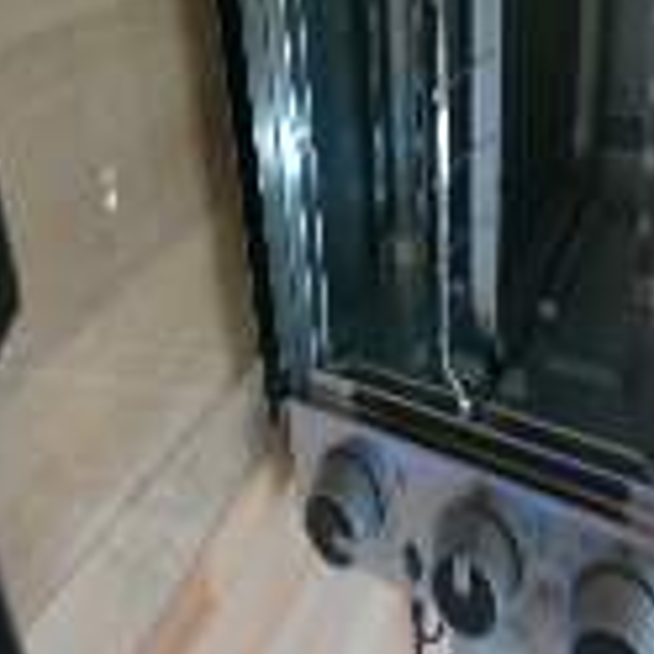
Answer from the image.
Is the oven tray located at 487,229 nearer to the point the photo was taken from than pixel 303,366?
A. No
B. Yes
B
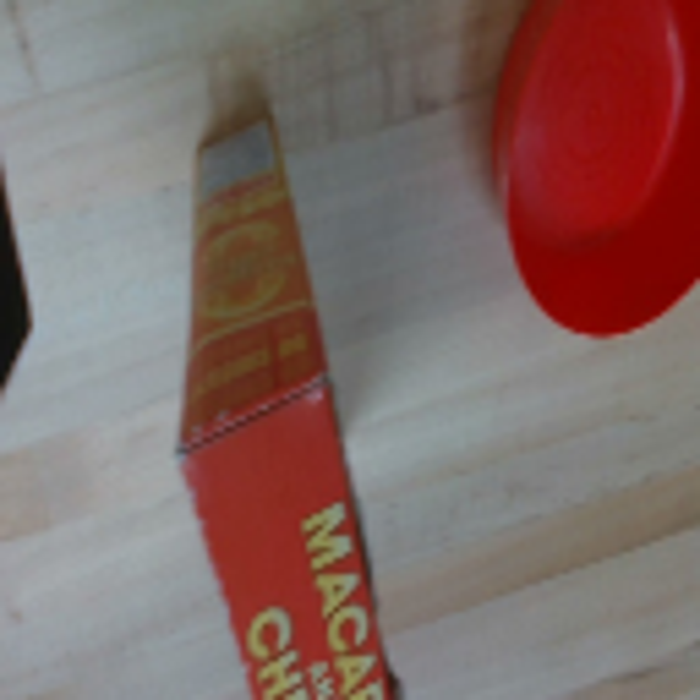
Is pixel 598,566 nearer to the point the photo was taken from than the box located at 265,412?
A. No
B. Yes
A
